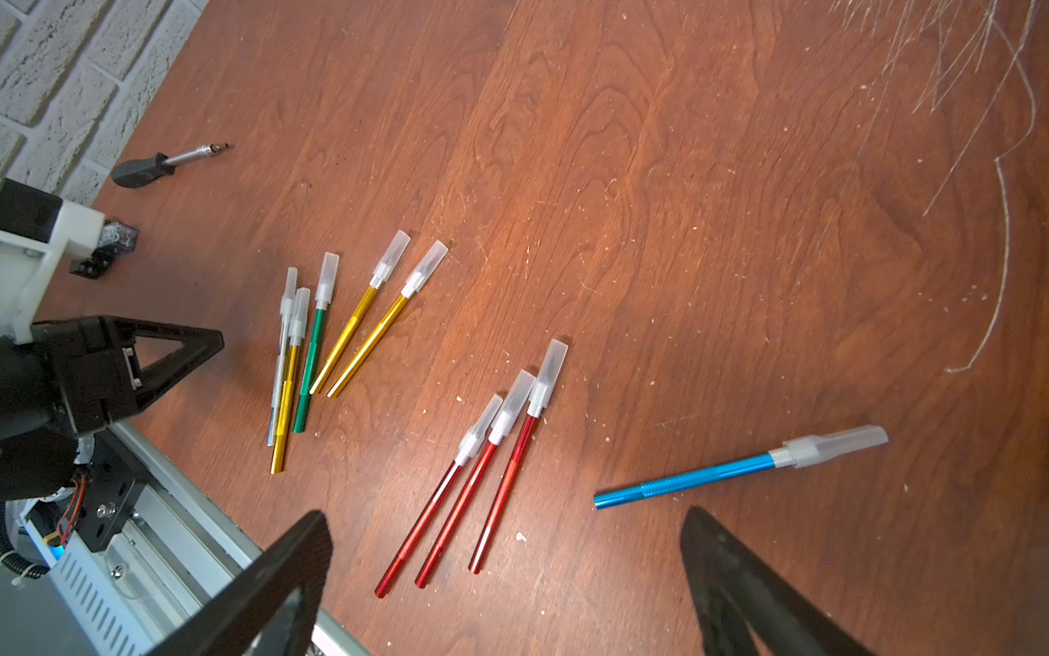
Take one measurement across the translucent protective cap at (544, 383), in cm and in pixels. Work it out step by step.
Actual span ≈ 4.8 cm
Edge pixels: (532, 416), (560, 342)
Span in pixels = √((560 − 532)² + (416 − 342)²) = 79 px
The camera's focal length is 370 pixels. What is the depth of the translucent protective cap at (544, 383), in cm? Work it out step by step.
Depth = focal length × actual span / span in pixels = 370 × 4.8 / 79 = 22.5 cm
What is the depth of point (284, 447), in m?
0.289
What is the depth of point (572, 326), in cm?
24.5
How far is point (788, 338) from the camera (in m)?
0.205
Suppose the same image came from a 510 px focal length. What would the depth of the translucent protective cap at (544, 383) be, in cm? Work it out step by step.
Depth = focal length × actual span / span in pixels = 510 × 4.8 / 79 = 31.0 cm
